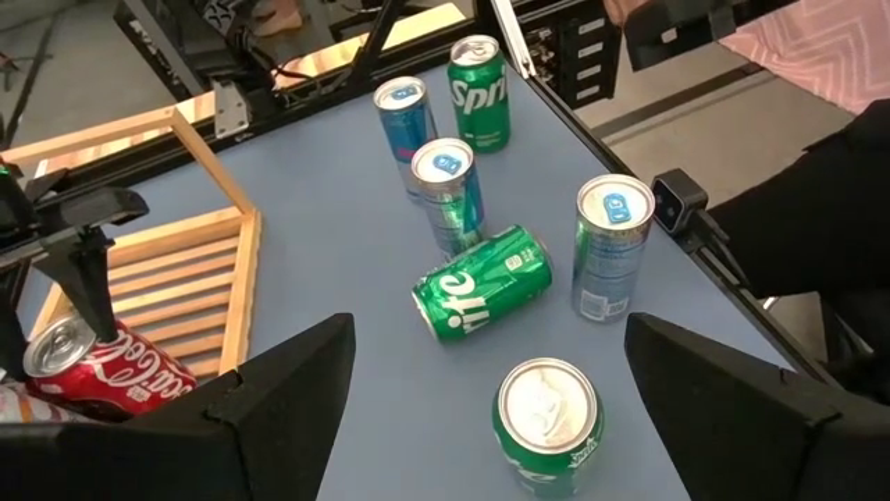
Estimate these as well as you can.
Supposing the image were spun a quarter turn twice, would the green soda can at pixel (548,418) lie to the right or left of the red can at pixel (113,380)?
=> left
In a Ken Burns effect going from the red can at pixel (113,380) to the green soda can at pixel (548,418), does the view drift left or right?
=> right
